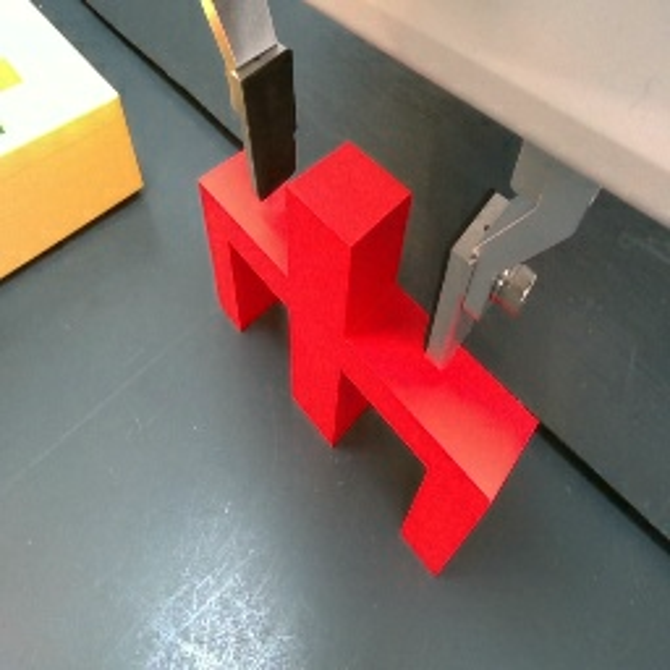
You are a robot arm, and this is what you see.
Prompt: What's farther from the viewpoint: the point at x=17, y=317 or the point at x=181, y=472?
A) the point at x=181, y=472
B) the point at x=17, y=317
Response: B

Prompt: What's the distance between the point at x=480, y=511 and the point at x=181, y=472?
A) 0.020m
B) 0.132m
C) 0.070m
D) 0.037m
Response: B

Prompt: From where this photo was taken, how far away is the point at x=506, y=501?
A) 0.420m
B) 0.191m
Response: B

